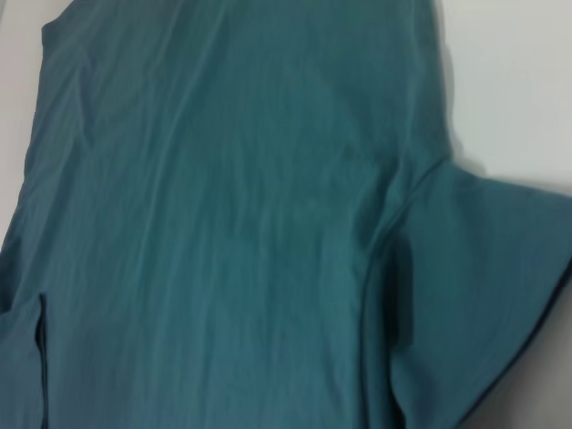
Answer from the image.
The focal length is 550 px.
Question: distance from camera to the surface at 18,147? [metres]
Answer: 0.708

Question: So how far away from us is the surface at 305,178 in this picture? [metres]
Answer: 0.315

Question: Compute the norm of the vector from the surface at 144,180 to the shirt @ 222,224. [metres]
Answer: 0.122

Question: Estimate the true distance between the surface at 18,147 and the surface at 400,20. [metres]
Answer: 0.571

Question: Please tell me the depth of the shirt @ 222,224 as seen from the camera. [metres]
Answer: 0.356

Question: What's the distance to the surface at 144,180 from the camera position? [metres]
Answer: 0.447

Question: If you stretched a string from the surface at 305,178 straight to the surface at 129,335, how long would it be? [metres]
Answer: 0.180

